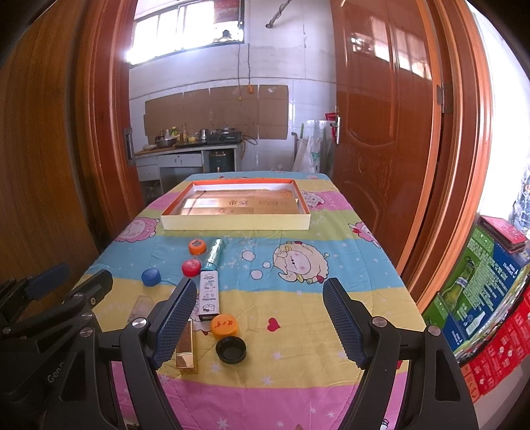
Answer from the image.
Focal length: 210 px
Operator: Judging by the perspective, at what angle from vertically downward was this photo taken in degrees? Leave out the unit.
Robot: 63
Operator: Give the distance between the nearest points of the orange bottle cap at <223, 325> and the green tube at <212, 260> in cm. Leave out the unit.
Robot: 8.5
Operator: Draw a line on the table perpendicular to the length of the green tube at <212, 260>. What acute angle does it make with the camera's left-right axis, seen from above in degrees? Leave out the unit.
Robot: 2
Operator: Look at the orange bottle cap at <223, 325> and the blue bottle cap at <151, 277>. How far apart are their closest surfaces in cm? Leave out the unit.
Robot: 11.2
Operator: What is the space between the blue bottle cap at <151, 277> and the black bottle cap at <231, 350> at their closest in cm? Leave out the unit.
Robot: 13.6
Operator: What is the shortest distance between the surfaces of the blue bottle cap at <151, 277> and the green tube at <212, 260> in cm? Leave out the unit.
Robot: 6.5
